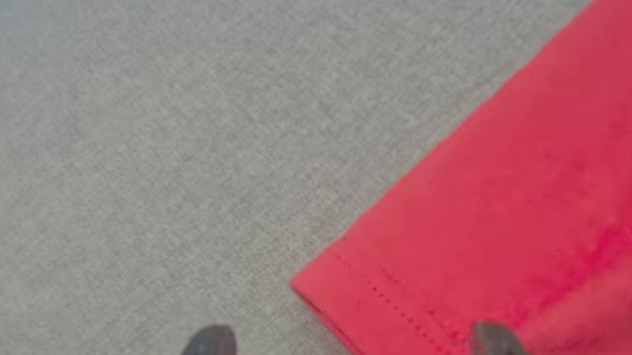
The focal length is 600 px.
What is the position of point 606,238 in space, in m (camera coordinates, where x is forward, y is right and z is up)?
(0.136, 0.067, -0.014)

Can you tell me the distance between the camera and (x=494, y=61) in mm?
182

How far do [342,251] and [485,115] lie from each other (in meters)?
0.05

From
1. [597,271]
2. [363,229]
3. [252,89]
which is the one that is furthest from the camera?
[252,89]

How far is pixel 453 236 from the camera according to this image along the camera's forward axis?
0.476 feet

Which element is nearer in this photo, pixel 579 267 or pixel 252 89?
pixel 579 267

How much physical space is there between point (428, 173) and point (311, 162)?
0.134ft

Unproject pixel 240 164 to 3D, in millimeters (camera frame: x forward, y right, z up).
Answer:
(193, -23, 3)

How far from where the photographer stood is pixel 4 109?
26.5 centimetres

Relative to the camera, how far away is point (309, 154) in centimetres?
18.6

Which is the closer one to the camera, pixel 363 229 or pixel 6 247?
pixel 363 229

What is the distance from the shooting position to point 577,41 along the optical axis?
0.17 meters

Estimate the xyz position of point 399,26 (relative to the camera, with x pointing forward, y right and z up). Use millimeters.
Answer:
(203, 27, 48)

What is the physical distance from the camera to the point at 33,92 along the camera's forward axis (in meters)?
0.26

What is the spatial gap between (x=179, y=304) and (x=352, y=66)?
0.301 feet

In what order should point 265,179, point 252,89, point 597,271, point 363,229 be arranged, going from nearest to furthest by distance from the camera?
point 597,271 < point 363,229 < point 265,179 < point 252,89

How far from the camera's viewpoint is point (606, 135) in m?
0.15

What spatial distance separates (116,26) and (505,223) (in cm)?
19.2

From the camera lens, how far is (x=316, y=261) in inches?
5.89

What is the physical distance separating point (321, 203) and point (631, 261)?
0.08 meters

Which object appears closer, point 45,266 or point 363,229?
point 363,229

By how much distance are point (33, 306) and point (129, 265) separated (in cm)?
3.5

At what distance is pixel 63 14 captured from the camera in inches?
11.60
